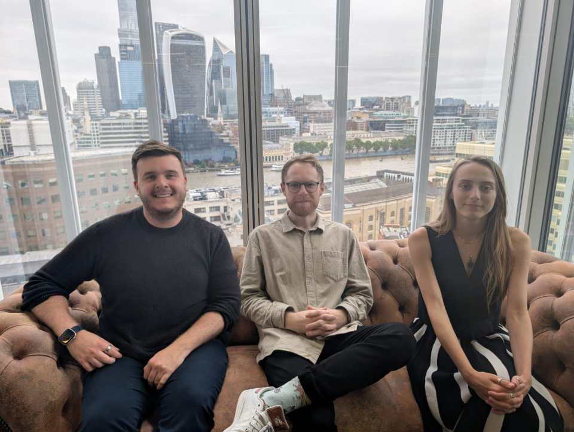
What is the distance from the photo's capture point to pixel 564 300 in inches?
58.7

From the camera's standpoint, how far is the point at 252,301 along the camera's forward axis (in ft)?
5.36

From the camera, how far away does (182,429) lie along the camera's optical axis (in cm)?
118

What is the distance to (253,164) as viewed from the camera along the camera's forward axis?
86.4 inches

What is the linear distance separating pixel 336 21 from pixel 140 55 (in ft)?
3.79

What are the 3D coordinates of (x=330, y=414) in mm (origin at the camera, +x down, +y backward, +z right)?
(703, -1251, 155)

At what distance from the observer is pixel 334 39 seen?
2.13m

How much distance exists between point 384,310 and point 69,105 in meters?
2.09

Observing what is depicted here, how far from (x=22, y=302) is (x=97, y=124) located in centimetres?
108

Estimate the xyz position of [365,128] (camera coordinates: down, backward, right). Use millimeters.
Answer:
(-567, -2289, 509)

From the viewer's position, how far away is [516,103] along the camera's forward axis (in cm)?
245

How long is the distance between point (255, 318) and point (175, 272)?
1.36 ft

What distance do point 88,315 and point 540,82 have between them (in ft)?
9.70

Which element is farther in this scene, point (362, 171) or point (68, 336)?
point (362, 171)

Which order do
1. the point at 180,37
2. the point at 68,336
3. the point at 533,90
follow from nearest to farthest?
the point at 68,336, the point at 180,37, the point at 533,90

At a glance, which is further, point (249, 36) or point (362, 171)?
point (362, 171)

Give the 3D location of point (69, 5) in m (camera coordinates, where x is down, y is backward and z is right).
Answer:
(-1.15, -1.93, -1.19)

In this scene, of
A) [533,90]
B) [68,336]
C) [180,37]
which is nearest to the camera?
[68,336]

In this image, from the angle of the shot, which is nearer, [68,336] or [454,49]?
[68,336]

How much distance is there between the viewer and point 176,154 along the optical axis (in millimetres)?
1581

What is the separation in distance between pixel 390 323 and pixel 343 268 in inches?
14.1

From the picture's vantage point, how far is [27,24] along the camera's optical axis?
6.29ft

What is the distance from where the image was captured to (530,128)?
2406 mm
